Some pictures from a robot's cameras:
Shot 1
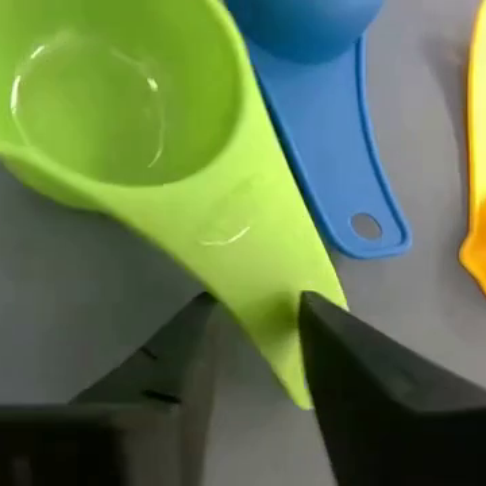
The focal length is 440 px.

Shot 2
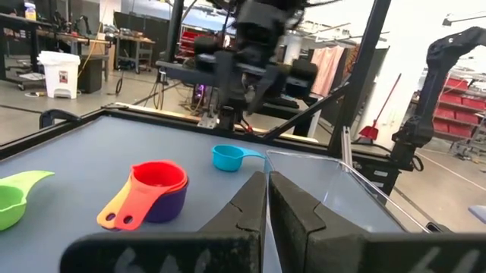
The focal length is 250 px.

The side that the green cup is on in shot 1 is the left.
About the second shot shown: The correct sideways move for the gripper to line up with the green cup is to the left.
